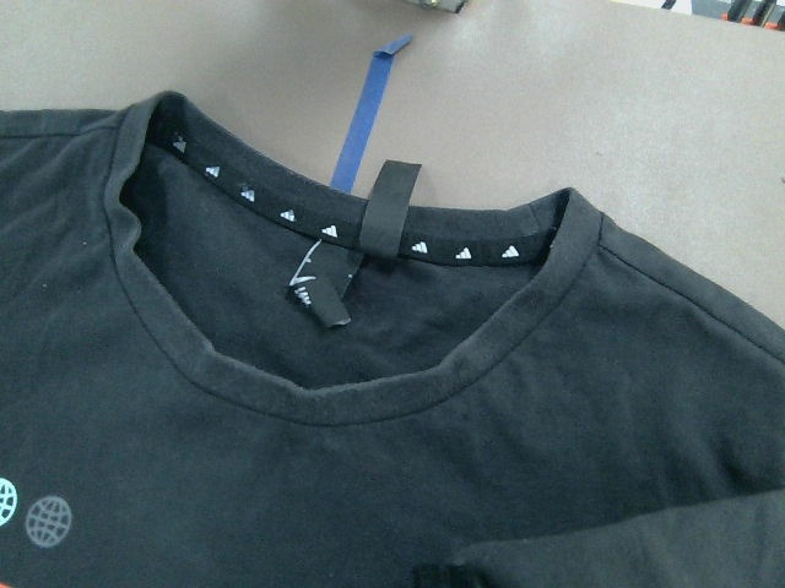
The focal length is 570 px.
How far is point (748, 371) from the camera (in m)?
0.216
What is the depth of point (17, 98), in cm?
27.0
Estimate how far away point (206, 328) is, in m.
0.229
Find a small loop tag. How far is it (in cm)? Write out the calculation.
Position in the image: (385, 208)
Edge pixels: (368, 202), (406, 212)
Size in the image = sqrt((406 - 368)^2 + (212 - 202)^2) = 39 px
Real size ≈ 1.6 cm
Distance = focal length * real size / size in the image = 570 * 1.6 / 39 = 23.4 cm
